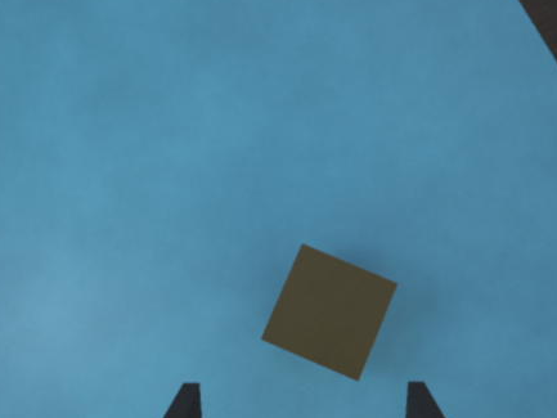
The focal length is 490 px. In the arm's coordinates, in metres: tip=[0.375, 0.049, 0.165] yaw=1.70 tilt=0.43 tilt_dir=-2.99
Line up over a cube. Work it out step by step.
Cube: at (329, 311)
Where the gripper would land: (305, 376)
Offset right in the image ≈ 0.010 m
Offset up in the image ≈ 0.029 m
Image right, in the arm's axes = (cos(yaw), sin(yaw)) = (cos(1.70), sin(1.70)) = (-0.129, 0.992)
Image up, in the arm's axes = (-sin(yaw), cos(yaw)) = (-0.992, -0.129)
Move = offset right × image right + offset up × image up = 0.010 × (-0.129, 0.992) + 0.029 × (-0.992, -0.129) = (-0.030, 0.006) m
Goal = tip + move = (0.375, 0.049) + (-0.030, 0.006) = (0.345, 0.055) m
Length of the move = √((-0.030)² + 0.006²) = 0.031 m
Lined up before moving (within 0.02 m)? 0.031 ≥ 0.02, so no
